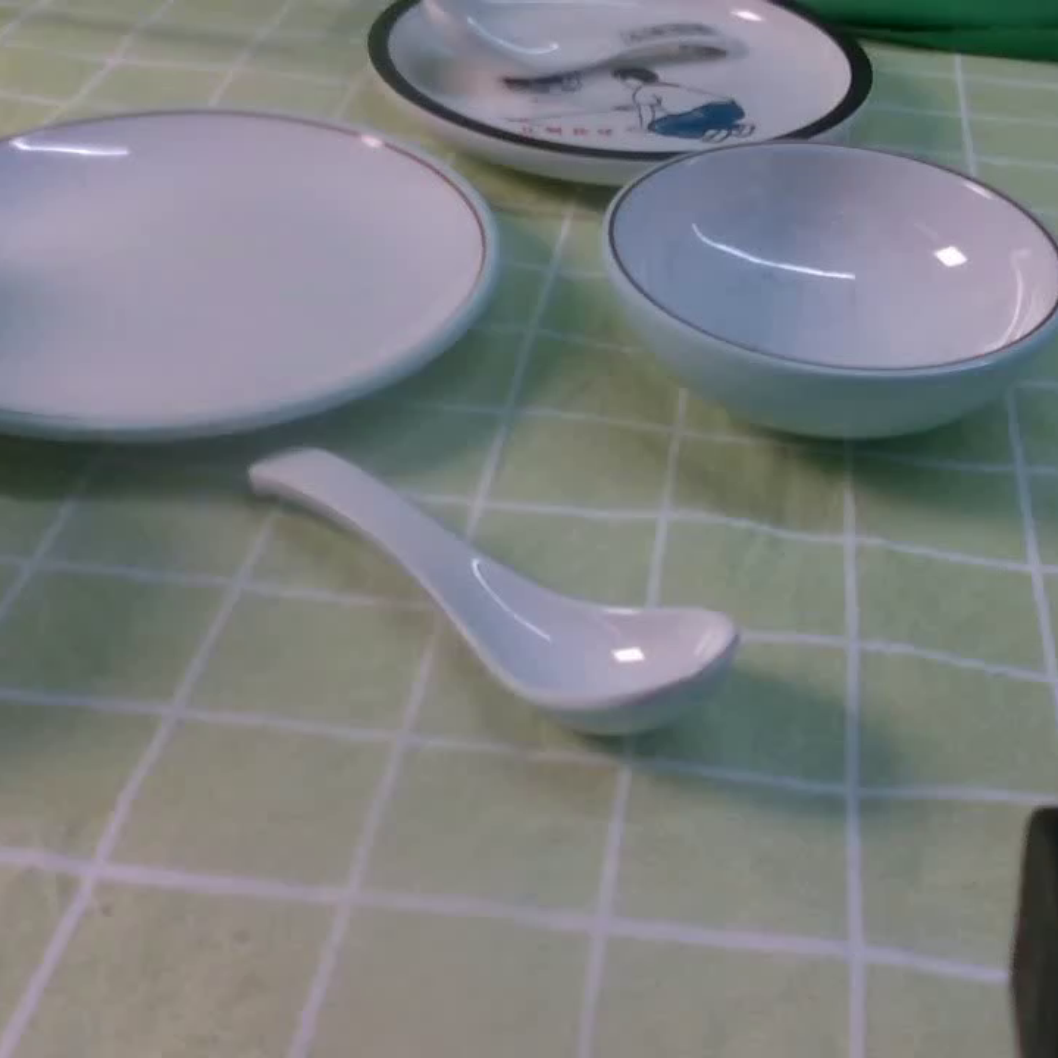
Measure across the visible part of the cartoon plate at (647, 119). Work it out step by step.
True size ≈ 16.9 cm
Edge pixels: (390, 92), (869, 92)
Apparent size = 869 - 390 = 479 px
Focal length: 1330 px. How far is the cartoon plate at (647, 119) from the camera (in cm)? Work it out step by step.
Depth = focal length × true size / apparent size = 1330 × 16.9 / 479 = 46.9 cm
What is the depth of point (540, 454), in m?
0.351
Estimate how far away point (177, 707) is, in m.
0.278
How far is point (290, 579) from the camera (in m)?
0.309
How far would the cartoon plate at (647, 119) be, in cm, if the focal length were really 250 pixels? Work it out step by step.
Depth = focal length × true size / apparent size = 250 × 16.9 / 479 = 8.8 cm
